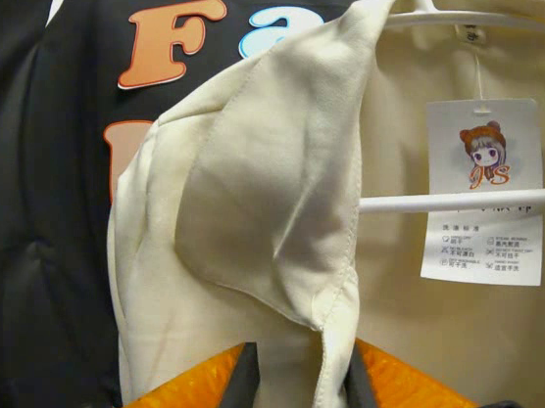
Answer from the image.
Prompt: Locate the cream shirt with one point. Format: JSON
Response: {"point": [252, 177]}

